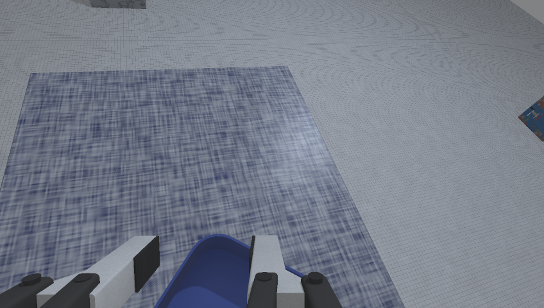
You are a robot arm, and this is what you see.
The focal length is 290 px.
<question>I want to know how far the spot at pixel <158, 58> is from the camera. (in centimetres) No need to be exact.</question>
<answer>The camera is 187 centimetres from the spot at pixel <158, 58>.</answer>
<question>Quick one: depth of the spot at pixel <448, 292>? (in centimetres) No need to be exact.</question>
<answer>About 129 centimetres.</answer>
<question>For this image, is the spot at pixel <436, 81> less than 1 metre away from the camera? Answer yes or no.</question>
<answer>no</answer>
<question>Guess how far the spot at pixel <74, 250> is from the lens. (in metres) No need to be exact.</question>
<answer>Approximately 0.37 metres.</answer>
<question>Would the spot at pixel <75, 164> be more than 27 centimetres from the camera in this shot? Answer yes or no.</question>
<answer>yes</answer>
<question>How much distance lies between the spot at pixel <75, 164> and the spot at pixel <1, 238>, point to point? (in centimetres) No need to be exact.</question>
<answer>About 13 centimetres, straight-line.</answer>
